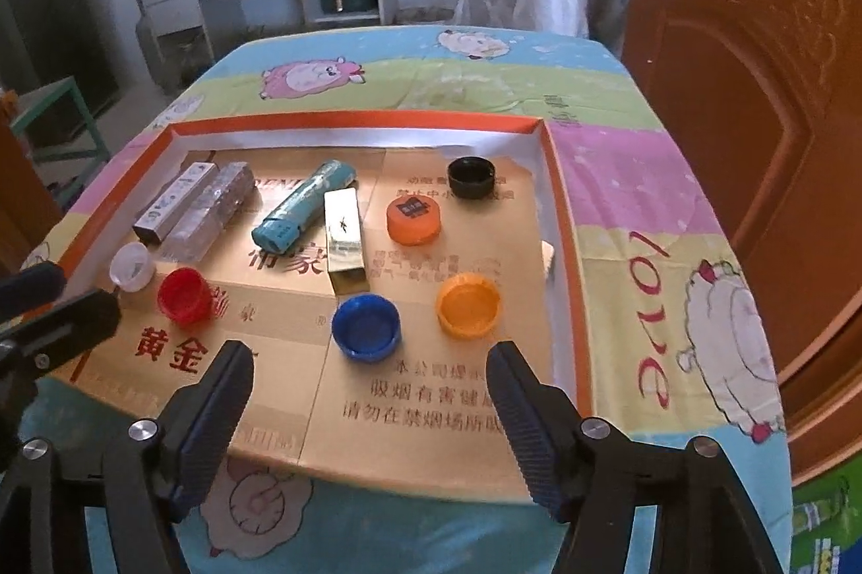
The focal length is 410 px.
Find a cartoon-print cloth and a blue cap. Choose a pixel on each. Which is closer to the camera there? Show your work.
Cartoon-print cloth: at (290, 557), depth ≈ 12.0 cm
Blue cap: at (367, 334), depth ≈ 17.7 cm
Depths: 12.0 < 17.7
Closer: cartoon-print cloth
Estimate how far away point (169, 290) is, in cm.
20.2
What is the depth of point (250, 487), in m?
0.142
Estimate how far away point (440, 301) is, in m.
0.182
